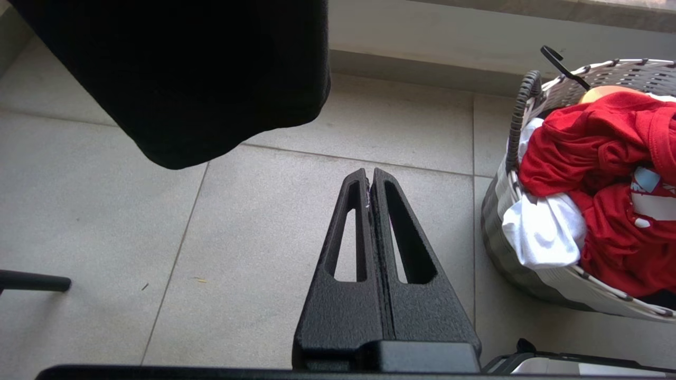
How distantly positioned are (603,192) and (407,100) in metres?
0.563

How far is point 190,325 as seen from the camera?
65.4 centimetres

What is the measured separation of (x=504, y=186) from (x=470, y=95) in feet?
1.601

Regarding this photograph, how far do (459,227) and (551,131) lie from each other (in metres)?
0.367

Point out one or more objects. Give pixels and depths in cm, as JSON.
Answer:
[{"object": "basket", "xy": [622, 72], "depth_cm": 48.3}]

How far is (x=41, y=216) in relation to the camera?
0.733m

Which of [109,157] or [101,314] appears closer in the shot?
[101,314]

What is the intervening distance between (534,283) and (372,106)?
52.8 centimetres

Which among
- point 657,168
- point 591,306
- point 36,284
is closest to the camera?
point 657,168

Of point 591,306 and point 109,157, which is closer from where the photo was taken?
point 591,306

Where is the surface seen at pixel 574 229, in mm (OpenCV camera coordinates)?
(258, 39, 373)

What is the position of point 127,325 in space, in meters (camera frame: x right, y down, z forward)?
(-0.403, 0.254, 0.652)

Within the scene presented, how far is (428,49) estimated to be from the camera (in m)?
0.781

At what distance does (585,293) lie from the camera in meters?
0.406

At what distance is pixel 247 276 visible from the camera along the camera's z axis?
0.690 meters

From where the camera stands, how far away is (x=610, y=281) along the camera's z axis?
367mm

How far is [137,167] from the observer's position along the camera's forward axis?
77.9 cm

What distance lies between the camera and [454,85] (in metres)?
0.867
